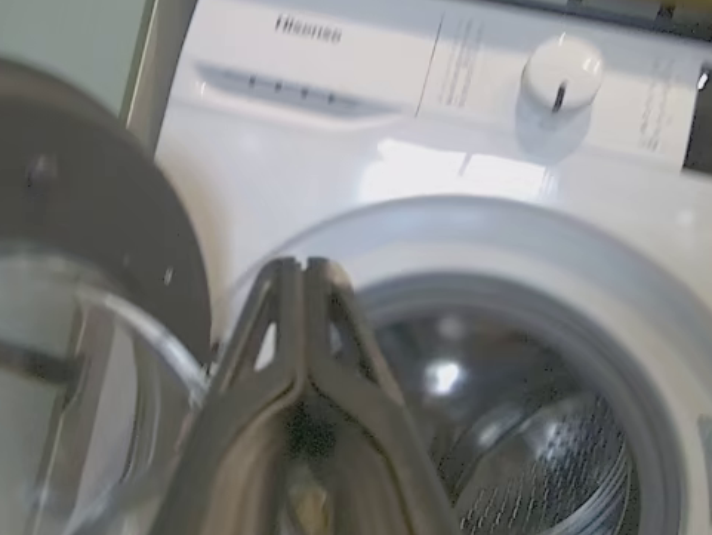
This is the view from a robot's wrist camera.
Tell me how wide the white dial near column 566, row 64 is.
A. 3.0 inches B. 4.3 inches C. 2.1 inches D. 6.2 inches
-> C
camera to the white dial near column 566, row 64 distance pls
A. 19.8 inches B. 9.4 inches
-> A
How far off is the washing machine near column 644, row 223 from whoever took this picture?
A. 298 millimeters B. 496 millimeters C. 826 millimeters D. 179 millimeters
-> B
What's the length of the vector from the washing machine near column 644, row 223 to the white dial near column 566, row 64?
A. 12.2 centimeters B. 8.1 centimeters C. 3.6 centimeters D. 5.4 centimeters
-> A
